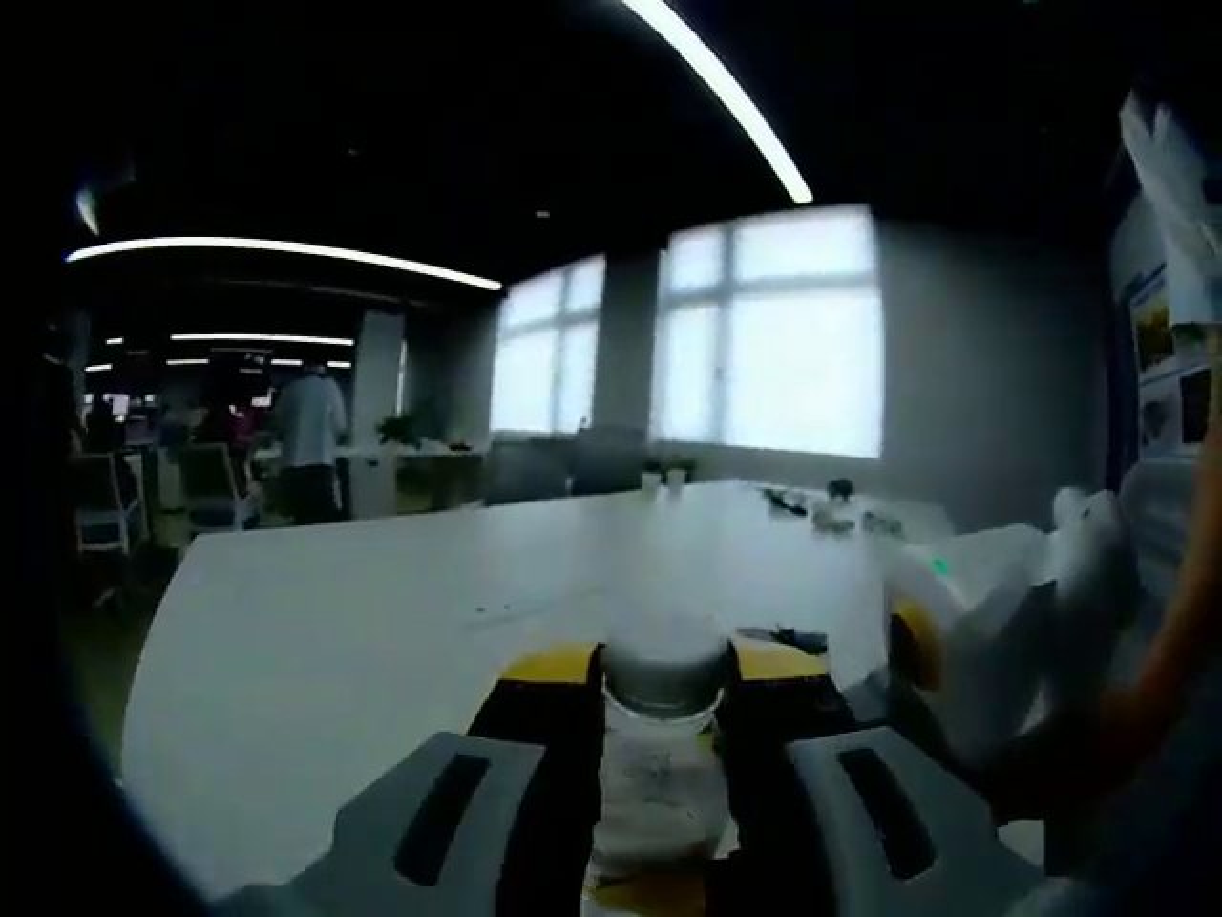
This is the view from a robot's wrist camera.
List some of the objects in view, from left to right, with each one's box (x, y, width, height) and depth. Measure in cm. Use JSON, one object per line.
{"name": "small potted plant", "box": [376, 413, 44, 34], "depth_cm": 307.1}
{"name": "small potted plant", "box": [642, 457, 22, 36], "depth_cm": 286.3}
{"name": "small potted plant", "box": [666, 457, 29, 32], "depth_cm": 167.9}

